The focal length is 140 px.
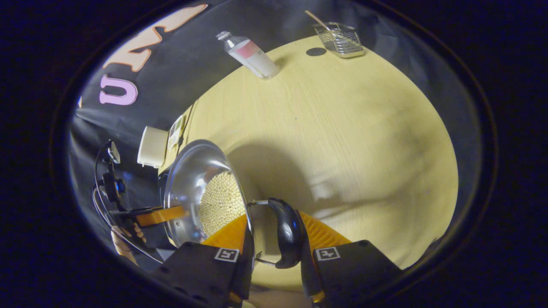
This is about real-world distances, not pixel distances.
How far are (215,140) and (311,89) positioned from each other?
28.2 centimetres

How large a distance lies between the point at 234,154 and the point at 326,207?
0.727ft

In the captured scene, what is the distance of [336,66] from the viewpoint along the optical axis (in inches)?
8.19

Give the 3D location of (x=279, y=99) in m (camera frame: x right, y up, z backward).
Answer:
(0.011, 0.141, -0.263)

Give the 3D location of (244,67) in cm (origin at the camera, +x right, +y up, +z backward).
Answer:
(-10.5, 35.9, -37.3)

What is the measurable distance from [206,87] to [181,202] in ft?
1.640

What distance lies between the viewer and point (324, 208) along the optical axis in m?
0.179

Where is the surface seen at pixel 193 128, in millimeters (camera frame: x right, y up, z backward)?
(-315, 129, -452)

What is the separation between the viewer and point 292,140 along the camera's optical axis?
229 mm

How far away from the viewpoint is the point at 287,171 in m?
0.223

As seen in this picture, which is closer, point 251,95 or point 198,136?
point 251,95

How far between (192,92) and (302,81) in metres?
0.482

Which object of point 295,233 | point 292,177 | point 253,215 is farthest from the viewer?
point 292,177

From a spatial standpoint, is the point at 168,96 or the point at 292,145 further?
the point at 168,96

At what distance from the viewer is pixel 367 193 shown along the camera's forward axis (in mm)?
152

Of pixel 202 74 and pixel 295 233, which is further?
pixel 202 74

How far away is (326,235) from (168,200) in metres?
0.309

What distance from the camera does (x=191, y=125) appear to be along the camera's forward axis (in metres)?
0.470

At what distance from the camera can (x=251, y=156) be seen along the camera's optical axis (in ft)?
0.882

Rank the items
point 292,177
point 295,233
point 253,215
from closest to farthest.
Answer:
point 295,233, point 253,215, point 292,177

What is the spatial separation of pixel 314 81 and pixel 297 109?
83 mm

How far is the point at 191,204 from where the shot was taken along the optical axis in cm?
24.8

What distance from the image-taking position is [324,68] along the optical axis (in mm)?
222
